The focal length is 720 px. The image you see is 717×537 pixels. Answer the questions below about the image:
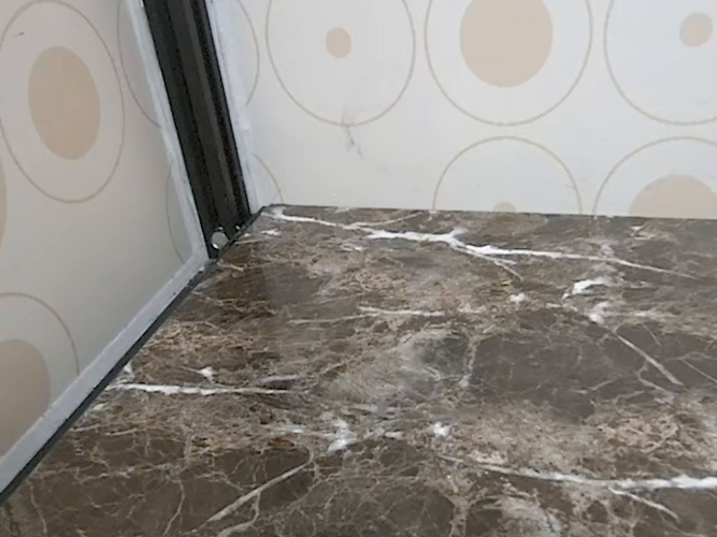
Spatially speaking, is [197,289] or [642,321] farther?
[197,289]

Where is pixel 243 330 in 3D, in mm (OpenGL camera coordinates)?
(-61, -32, -391)

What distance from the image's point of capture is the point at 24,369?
1.317 feet

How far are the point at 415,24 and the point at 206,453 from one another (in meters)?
0.291

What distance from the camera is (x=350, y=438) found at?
0.308 metres

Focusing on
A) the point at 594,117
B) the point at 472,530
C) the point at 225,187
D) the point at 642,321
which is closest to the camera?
the point at 472,530

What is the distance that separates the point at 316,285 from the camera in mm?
419

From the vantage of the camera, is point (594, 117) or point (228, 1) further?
point (228, 1)

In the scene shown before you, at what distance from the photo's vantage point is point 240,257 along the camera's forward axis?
46.2 cm

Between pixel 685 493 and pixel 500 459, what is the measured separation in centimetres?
7.0

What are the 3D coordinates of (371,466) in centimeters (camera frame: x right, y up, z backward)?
(0.6, -7.7, -29.2)

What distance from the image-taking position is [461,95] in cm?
48.2

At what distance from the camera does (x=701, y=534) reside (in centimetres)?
24.3

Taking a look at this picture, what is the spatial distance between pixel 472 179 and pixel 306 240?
0.125 metres

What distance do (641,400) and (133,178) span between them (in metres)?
0.345

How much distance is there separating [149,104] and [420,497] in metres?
0.338

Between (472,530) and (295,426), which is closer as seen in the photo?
(472,530)

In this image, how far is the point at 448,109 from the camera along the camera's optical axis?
0.489m

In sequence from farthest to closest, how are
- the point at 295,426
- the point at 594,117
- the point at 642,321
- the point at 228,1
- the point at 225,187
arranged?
the point at 225,187 → the point at 228,1 → the point at 594,117 → the point at 642,321 → the point at 295,426

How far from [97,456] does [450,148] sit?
29.7 centimetres

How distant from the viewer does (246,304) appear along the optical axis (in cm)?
41.0

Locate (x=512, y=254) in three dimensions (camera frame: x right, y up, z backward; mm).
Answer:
(91, 7, -422)

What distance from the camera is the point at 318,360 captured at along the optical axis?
35.7 cm
